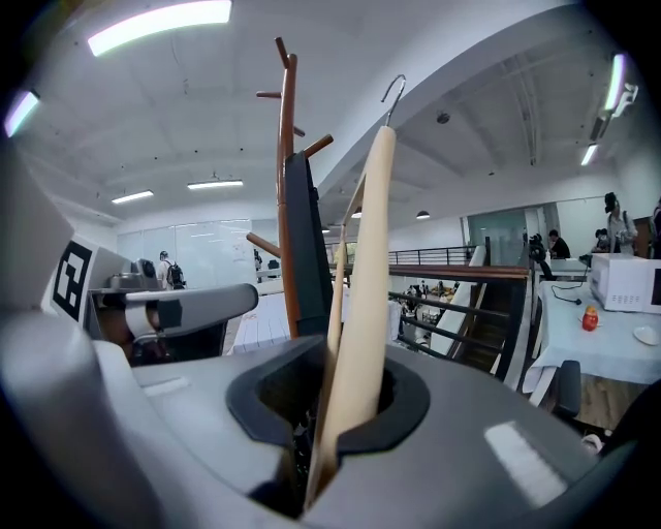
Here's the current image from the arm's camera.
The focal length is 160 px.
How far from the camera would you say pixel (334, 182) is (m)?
2.07 m

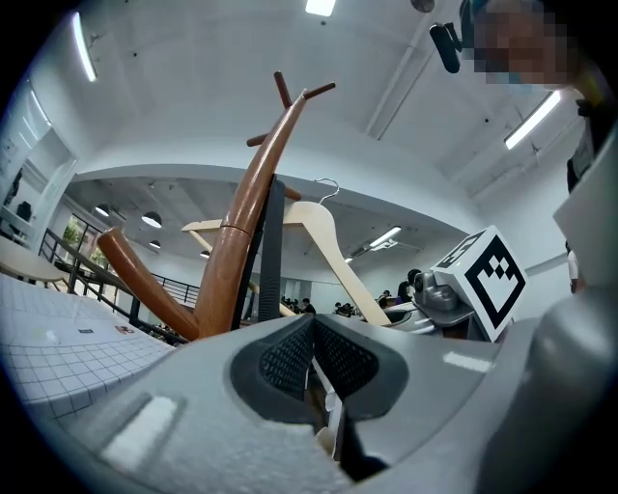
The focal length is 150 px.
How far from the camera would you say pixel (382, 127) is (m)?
1.57 m

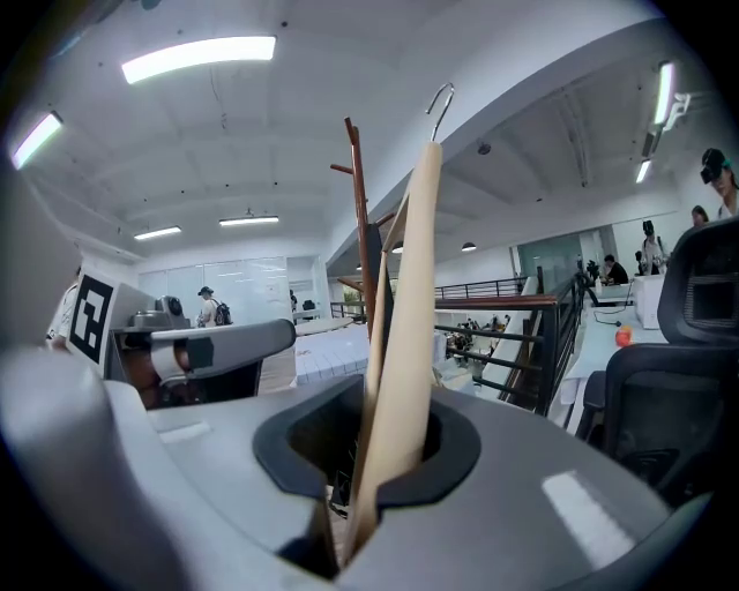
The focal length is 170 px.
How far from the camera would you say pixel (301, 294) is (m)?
4.75 m

